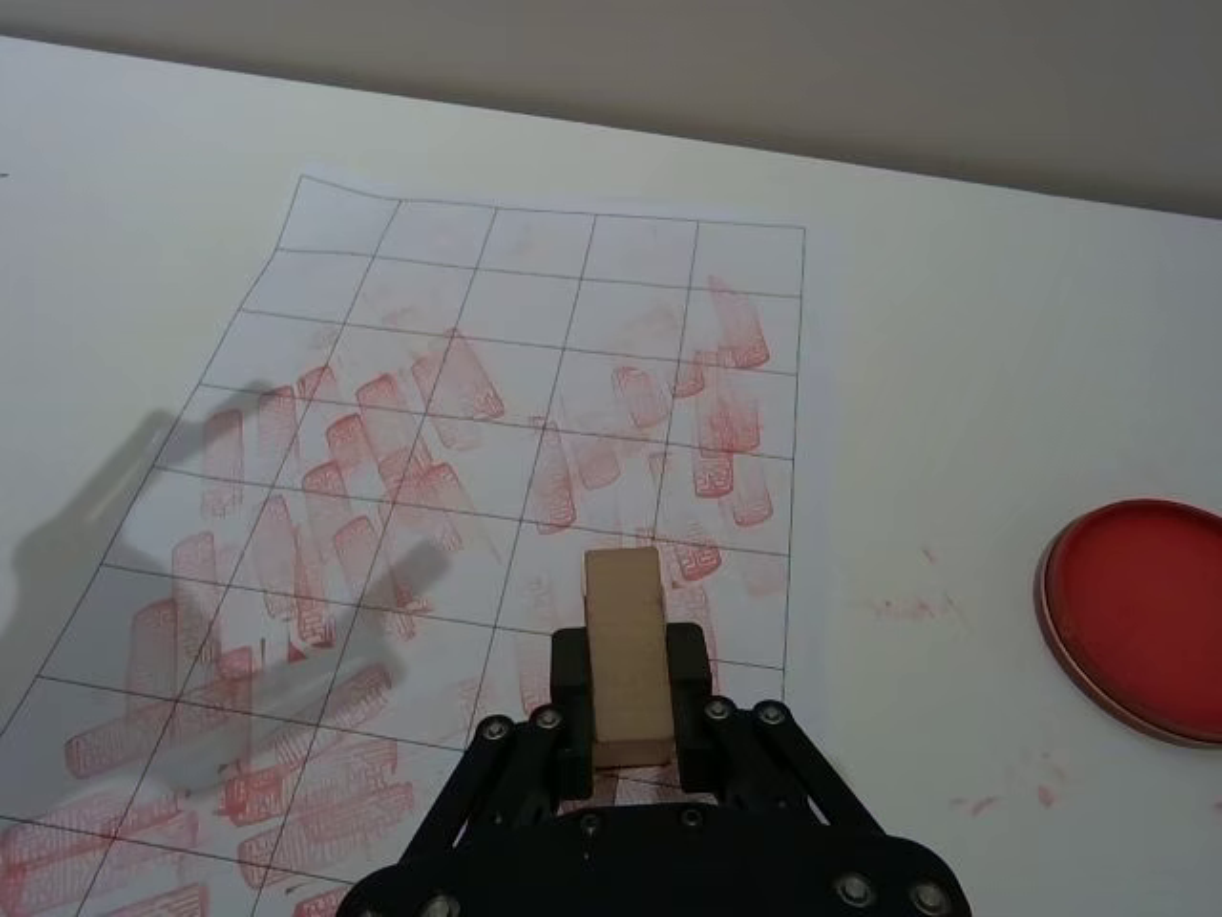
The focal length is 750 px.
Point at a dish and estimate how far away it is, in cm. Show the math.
Pixel: (1144, 616)
Opposite edges: (1128, 501), (1128, 725)
Apparent size = 725 - 501 = 224 px
Physical size ~ 6.4 cm
Depth = focal length * physical size / apparent size = 750 * 6.4 / 224 = 21.4 cm
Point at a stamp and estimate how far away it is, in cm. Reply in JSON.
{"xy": [629, 656], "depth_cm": 16.8}
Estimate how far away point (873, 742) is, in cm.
19.3
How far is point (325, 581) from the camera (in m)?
0.220
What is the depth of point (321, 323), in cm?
27.0
